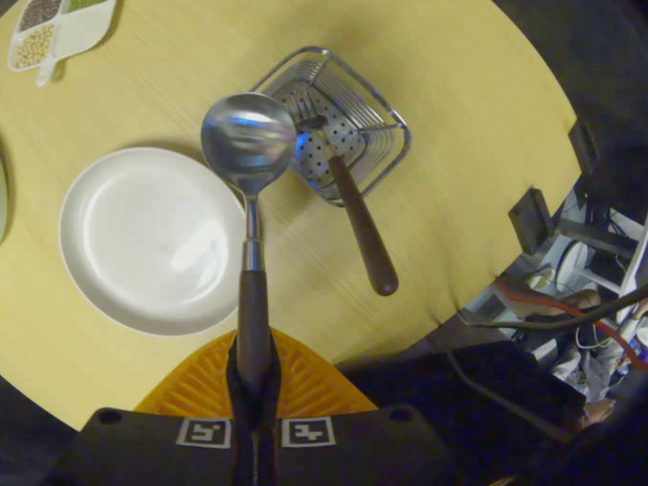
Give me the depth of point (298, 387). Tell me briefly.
From the lens, point (298, 387) is about 9.7 cm away.
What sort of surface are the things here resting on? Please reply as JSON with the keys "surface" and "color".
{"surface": "table", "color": "light yellow"}
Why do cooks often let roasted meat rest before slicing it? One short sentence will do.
Resting helps the meat keep more of its juices when it is cut.
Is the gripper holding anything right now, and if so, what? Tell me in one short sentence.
Yes, it is holding a metal ladle by its dark handle.
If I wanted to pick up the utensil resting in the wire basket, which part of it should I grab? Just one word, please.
Handle
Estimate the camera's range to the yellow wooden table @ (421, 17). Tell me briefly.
The yellow wooden table @ (421, 17) lies at roughly 23.7 cm from the camera.
